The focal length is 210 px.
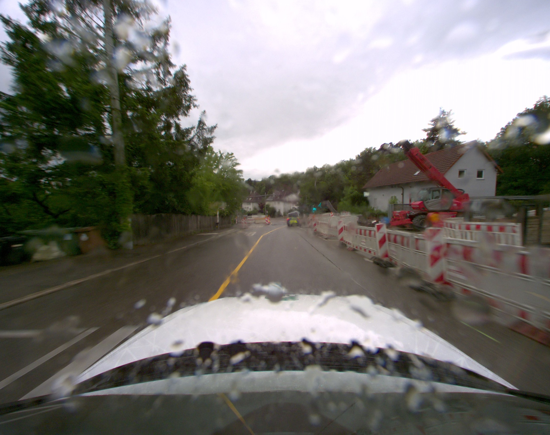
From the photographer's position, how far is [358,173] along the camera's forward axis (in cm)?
4304

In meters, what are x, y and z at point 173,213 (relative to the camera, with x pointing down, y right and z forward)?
(-0.20, -7.34, 14.35)

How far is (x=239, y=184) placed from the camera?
2900cm

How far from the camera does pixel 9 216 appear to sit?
8.73 metres

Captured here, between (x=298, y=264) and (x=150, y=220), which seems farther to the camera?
(x=150, y=220)

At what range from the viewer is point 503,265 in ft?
9.78

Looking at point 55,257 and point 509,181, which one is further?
point 509,181

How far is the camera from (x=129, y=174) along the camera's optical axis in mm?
8197

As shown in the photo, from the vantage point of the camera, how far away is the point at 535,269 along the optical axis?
2623 mm

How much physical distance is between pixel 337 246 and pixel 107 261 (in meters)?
9.40

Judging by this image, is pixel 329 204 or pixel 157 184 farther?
pixel 329 204

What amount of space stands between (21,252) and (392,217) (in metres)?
20.2

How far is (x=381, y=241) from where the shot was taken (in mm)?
6195

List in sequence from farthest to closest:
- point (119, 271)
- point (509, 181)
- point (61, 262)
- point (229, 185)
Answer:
point (509, 181)
point (229, 185)
point (61, 262)
point (119, 271)

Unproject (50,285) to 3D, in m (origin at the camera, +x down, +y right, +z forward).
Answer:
(1.55, -5.16, 4.65)

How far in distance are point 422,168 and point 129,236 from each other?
19.3 m

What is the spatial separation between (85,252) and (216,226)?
16.0m

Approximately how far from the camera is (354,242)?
29.4 feet

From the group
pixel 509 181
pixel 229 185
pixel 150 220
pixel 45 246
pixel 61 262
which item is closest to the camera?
pixel 61 262

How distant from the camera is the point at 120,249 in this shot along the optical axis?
29.8ft

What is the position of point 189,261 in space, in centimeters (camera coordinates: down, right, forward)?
(160, -324, 746)

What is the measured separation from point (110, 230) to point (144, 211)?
196 inches

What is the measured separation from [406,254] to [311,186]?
47.6 metres
